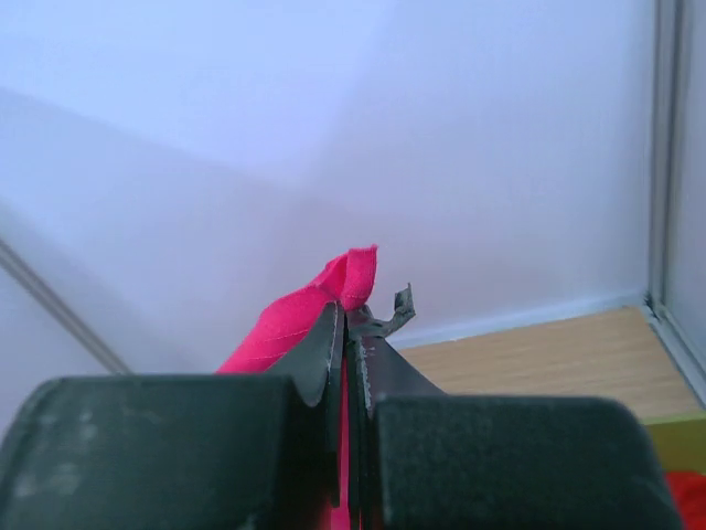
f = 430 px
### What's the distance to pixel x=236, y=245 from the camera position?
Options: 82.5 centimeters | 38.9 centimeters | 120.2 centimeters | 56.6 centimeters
82.5 centimeters

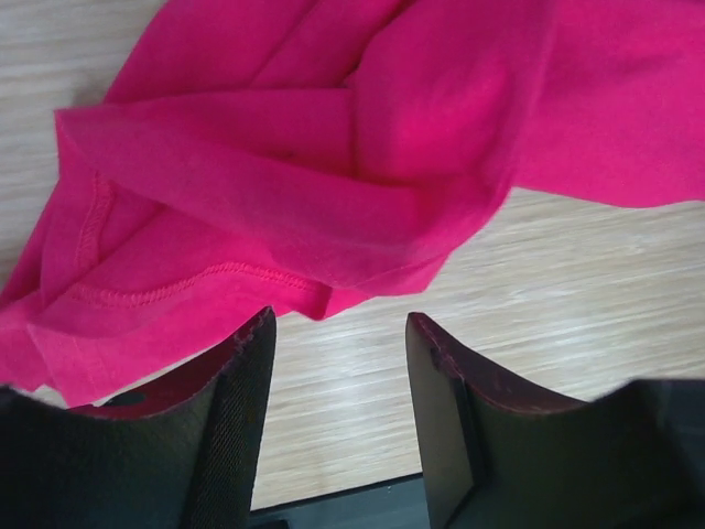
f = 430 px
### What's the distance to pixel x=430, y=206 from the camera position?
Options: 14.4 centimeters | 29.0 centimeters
14.4 centimeters

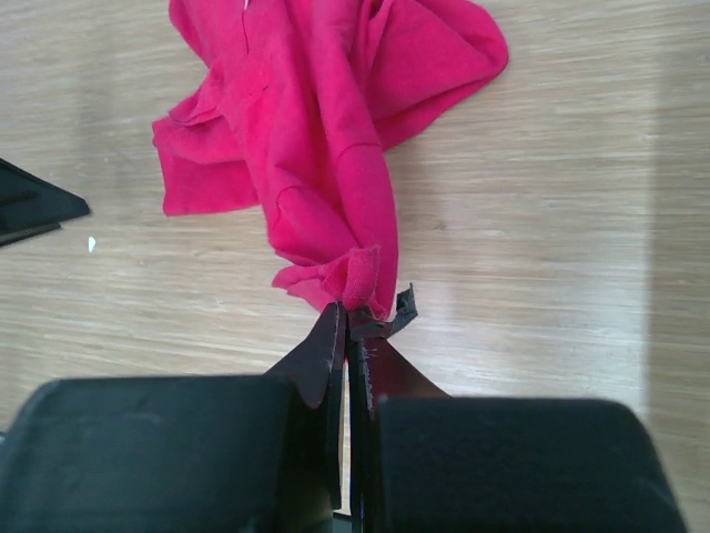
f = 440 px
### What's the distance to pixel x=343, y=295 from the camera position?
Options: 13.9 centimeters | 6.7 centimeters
13.9 centimeters

